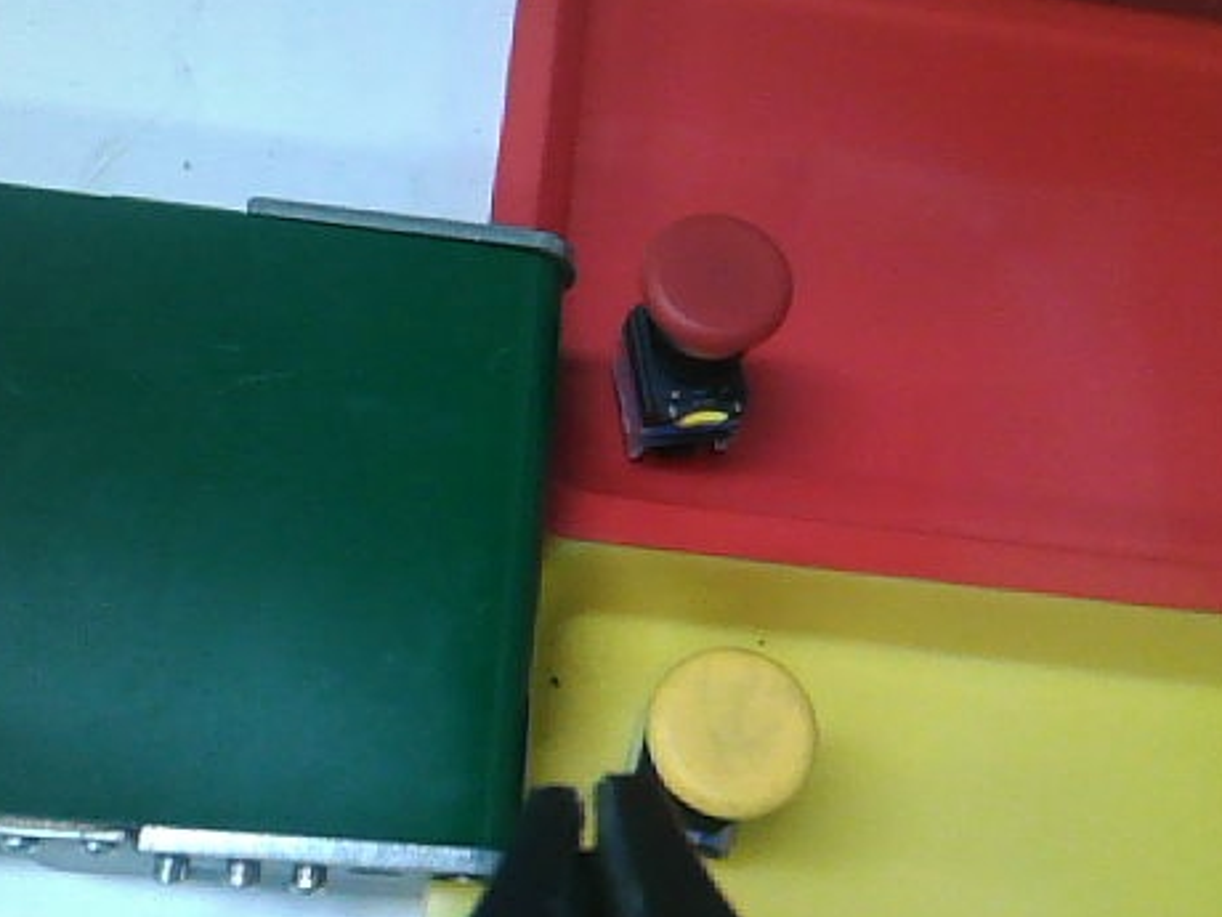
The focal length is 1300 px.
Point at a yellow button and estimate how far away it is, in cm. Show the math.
Position in the image: (734, 732)
Edges: (646, 734), (814, 734)
Size in pixels = 814 - 646 = 168 px
Physical size ≈ 3.7 cm
Depth = focal length * physical size / size in pixels = 1300 * 3.7 / 168 = 28.6 cm
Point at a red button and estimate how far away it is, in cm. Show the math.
Position in the image: (715, 280)
Edges: (644, 287), (790, 287)
Size in pixels = 790 - 644 = 146 px
Physical size ≈ 3.6 cm
Depth = focal length * physical size / size in pixels = 1300 * 3.6 / 146 = 32.1 cm
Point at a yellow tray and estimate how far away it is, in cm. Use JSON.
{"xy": [1106, 873], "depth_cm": 36.0}
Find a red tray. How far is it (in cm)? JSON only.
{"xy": [1106, 200], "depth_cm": 44.1}
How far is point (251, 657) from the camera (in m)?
0.283
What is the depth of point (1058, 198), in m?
0.438
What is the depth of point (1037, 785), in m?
0.366
